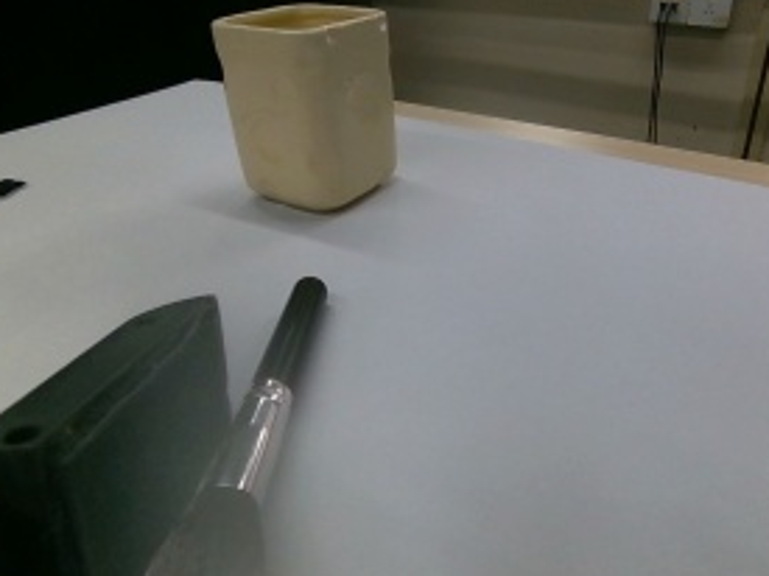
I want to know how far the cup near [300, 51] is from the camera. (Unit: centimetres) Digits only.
31.8

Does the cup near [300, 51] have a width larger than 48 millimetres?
yes

